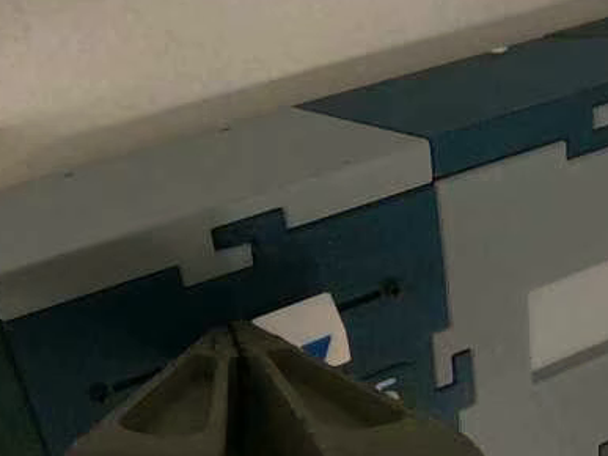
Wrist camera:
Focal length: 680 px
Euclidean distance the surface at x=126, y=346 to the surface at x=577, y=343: 12.4 cm
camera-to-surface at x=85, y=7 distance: 19.6 cm
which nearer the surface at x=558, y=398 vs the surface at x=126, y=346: The surface at x=126, y=346
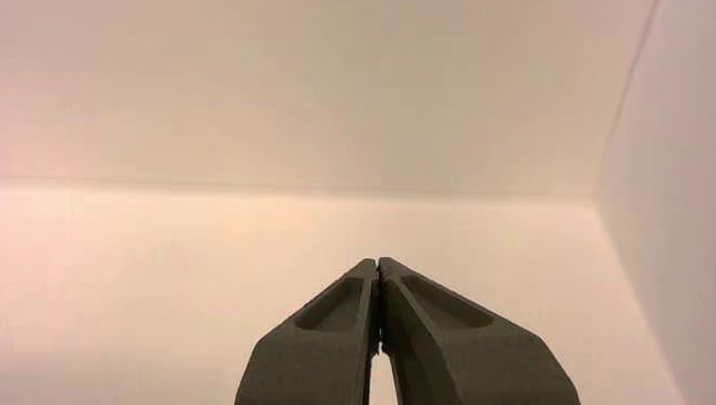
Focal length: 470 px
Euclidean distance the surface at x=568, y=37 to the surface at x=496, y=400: 50.5 cm
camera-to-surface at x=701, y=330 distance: 40.4 cm
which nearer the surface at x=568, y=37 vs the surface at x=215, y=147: The surface at x=568, y=37
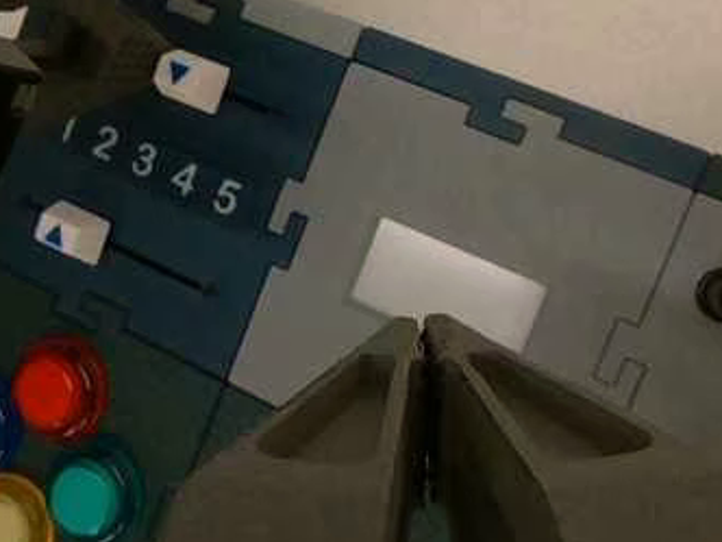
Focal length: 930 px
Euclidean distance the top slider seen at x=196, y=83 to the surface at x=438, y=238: 8.5 cm
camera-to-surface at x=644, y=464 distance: 8.8 cm
